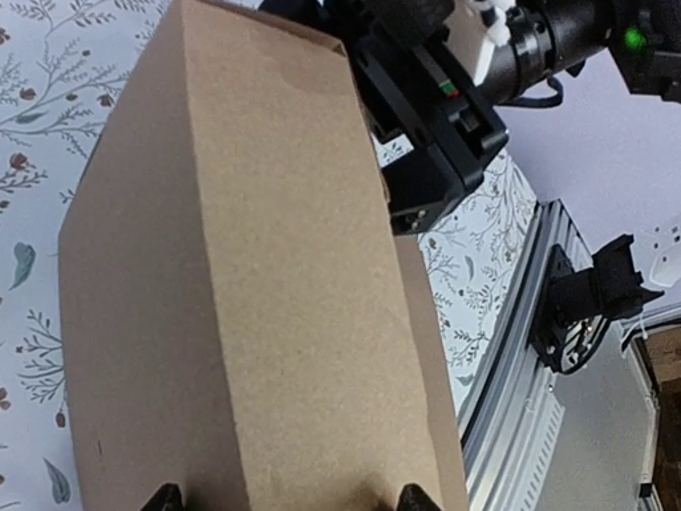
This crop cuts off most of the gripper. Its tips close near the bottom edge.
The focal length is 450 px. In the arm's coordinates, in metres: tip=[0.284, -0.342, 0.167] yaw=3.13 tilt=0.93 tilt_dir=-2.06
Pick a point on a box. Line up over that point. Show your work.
Box: at (247, 369)
Where the gripper would land: (291, 509)
Gap right in the picture ~ -0.017 m
Gap up in the picture ~ 0.030 m
Picture right, in the arm's axes = (cos(yaw), sin(yaw)) = (cos(3.13), sin(3.13)) = (-1.000, 0.012)
Picture up, in the arm's axes = (-sin(yaw), cos(yaw)) = (-0.012, -1.000)
Move = gap right * picture right + gap up * picture up = -0.017 * (-1.000, 0.012) + 0.030 * (-0.012, -1.000) = (0.017, -0.030) m
Target = tip + move = (0.284, -0.342) + (0.017, -0.030) = (0.301, -0.372) m
Length of the move = sqrt(0.017**2 + (-0.030)**2) = 0.034 m
Already lined up (within 0.02 m)? 0.034 >= 0.02, so no
